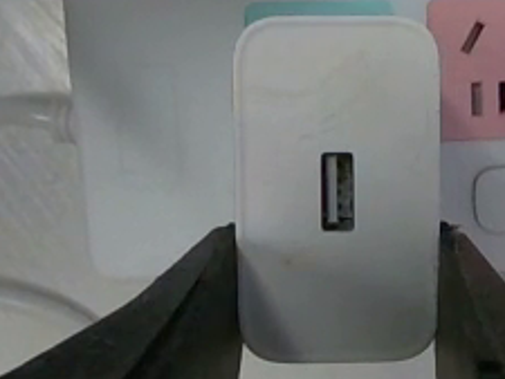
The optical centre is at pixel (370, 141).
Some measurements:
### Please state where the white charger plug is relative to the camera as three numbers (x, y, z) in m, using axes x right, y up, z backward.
-0.005, 0.007, -0.134

